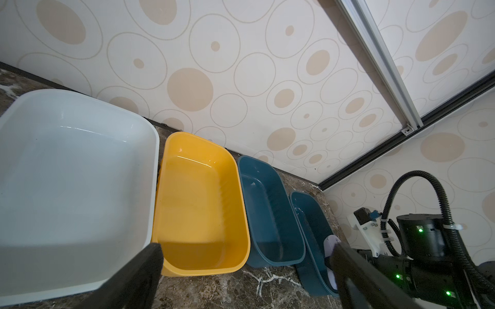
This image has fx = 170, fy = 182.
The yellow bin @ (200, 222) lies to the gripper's left.
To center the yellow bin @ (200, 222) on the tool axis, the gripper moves 3.4 in left and 6.8 in down.
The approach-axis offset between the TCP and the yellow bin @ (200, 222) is 7.1 in.
